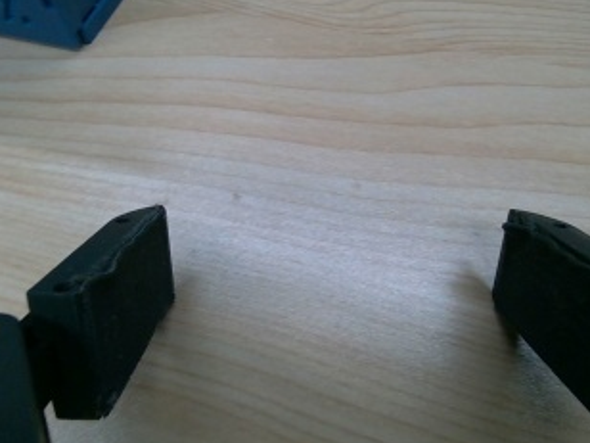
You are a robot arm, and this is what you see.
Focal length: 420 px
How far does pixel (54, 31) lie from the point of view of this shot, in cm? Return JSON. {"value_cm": 13.3}
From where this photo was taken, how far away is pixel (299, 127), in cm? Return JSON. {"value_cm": 12.5}
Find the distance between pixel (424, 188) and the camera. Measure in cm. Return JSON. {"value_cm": 11.5}
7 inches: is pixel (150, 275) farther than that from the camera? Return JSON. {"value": false}
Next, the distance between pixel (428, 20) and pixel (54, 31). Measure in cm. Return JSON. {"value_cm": 12.6}
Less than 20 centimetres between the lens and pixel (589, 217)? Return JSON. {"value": true}
